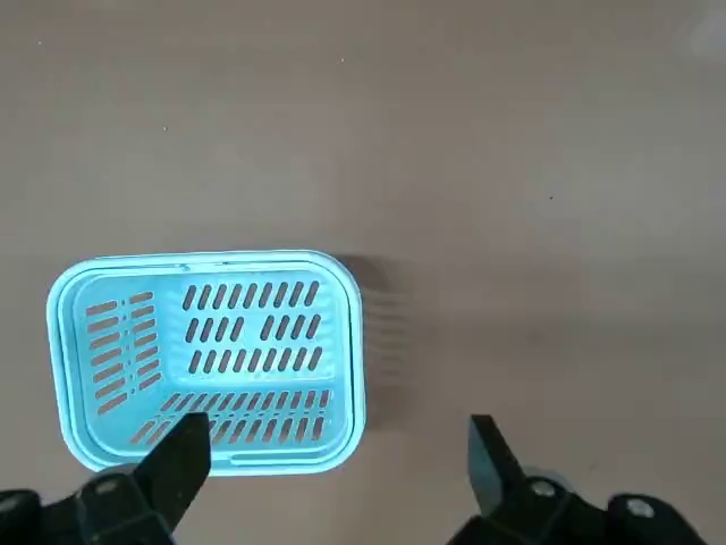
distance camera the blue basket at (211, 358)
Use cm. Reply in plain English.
Relative to the camera, the blue basket at (211, 358) sits at a depth of 63.4 cm.
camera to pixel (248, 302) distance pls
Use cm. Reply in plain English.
The z-distance from the camera to pixel (248, 302) is 62.3 cm.
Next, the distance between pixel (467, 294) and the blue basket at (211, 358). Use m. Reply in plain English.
From pixel (467, 294) to the blue basket at (211, 358) it is 0.378 m.
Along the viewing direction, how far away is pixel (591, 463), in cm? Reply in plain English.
In camera coordinates, pixel (591, 463) has a depth of 64.4 cm.
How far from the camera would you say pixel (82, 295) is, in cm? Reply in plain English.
In this image, the depth of pixel (82, 295) is roughly 46.5 cm.
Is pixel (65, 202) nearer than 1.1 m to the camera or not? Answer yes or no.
Yes.
